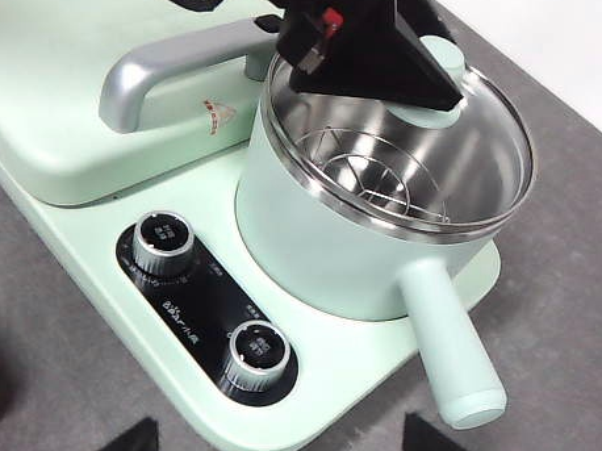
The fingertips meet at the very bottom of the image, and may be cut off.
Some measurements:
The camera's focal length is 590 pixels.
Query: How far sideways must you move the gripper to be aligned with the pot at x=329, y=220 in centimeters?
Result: 2.4 centimetres to the right
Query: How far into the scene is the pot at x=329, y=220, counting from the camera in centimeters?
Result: 29.7 centimetres
